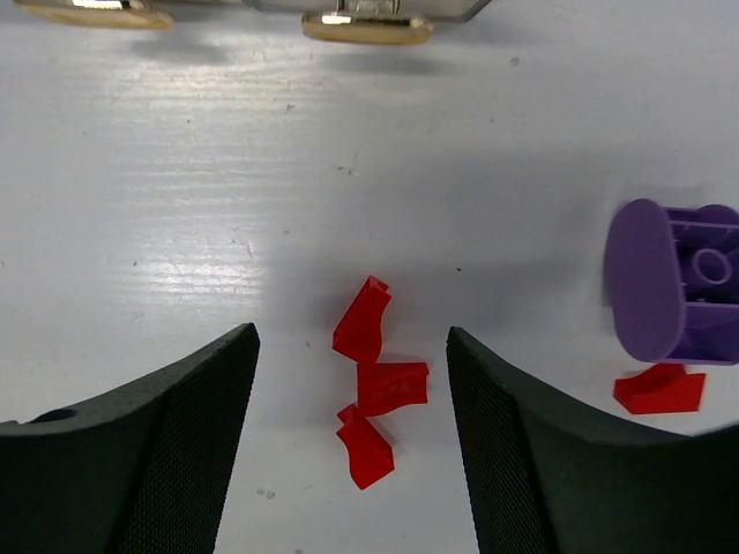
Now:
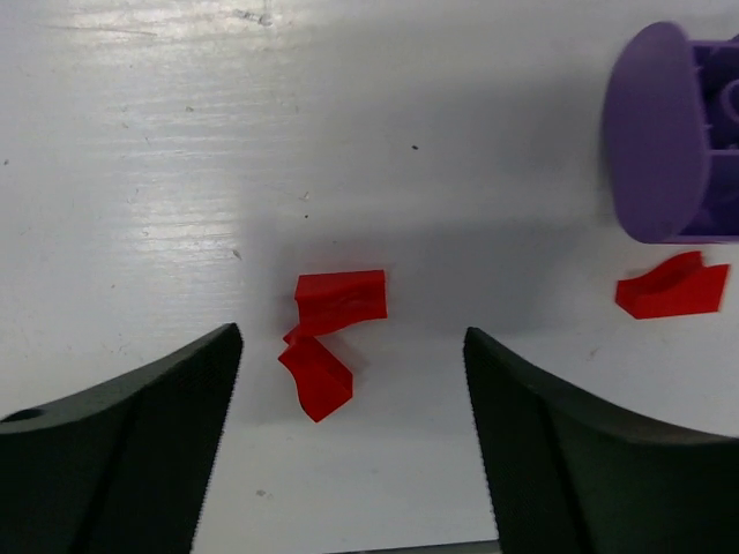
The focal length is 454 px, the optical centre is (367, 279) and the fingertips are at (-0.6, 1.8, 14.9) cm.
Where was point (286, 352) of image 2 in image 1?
[343, 428]
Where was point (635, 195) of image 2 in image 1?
[632, 322]
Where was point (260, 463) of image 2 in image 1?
[302, 524]
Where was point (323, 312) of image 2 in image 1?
[375, 396]
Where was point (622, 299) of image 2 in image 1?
[620, 396]
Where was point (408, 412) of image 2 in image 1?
[438, 485]
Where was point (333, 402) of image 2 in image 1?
[377, 472]
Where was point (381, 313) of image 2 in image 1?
[422, 399]
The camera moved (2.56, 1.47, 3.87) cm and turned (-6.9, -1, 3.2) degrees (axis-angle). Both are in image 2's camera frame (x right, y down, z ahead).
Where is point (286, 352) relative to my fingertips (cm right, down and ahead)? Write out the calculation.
Same point in image 1: (343, 428)
Lens distortion: small
Without the rotation = (343, 428) rotated by (6.9, 1, -3.2) degrees = (358, 370)
Shift in x = 358 − 286 = 72 px
Pixels from centre = 358 − 367 = -9 px
Depth = (focal length × move right − pixels from centre × move ahead) / shift = (454 × 2.56 − (-9) × 3.87) / 72 = (1162.24 − (-34.83)) / 72 = 1197.07 / 72 = 16.6 cm
Right of the camera = (x − centre x) × depth / focal length = (286 − 367) × 16.6 / 454 = -3.0 cm
Down from the camera = (y − centre y) × depth / focal length = (352 − 279) × 16.6 / 454 = 2.7 cm
Offset = (right, down, depth) − fingertips = (-3.0, 2.7, 16.6) − (-0.6, 1.8, 14.9) = (-2.4, 0.9, 1.7) cm
Between the fingers? maybe
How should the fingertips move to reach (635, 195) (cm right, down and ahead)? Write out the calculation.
Same point in image 1: (632, 322)
Lens distortion: small
Without the rotation = (632, 322) rotated by (6.9, 1, -3.2) degrees = (643, 252)
Shift in y = 252 − 195 = 57 px
Pixels from centre = 252 − 279 = -27 px
Depth = (focal length × move down − pixels from centre × move ahead) / shift = (454 × 1.47 − (-27) × 3.87) / 57 = (667.38 − (-104.49)) / 57 = 771.87 / 57 = 13.5 cm
Right of the camera = (x − centre x) × depth / focal length = (635 − 367) × 13.5 / 454 = 8.0 cm
Down from the camera = (y − centre y) × depth / focal length = (195 − 279) × 13.5 / 454 = -2.5 cm
Offset = (right, down, depth) − fingertips = (8.0, -2.5, 13.5) − (-0.6, 1.8, 14.9) = (8.6, -4.3, -1.4) cm
Between the fingers? no
